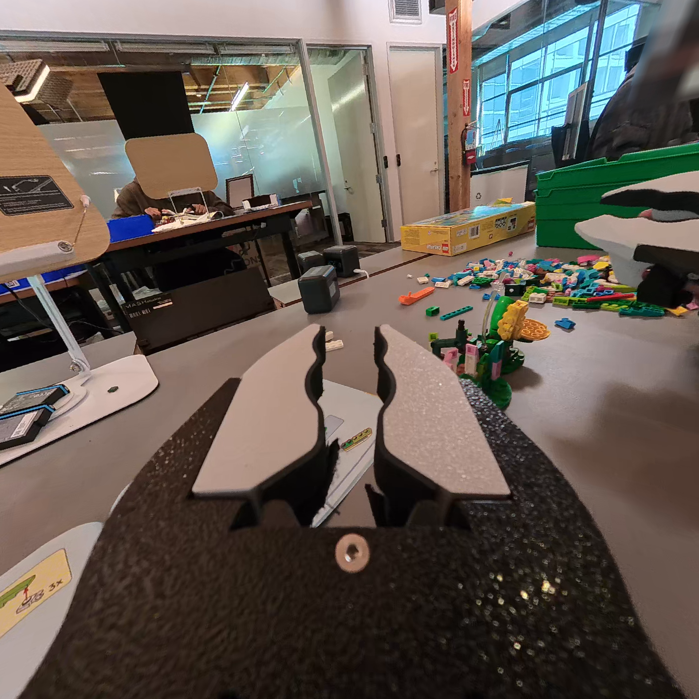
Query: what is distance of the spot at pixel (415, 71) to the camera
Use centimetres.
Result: 412.4
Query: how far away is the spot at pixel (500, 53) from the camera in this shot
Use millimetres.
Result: 4426
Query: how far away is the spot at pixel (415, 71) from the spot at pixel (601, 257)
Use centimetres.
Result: 529.0
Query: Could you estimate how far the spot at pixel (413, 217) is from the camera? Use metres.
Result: 4.919
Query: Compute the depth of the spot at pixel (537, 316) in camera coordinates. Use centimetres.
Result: 34.0
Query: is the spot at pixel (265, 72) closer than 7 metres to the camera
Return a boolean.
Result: True
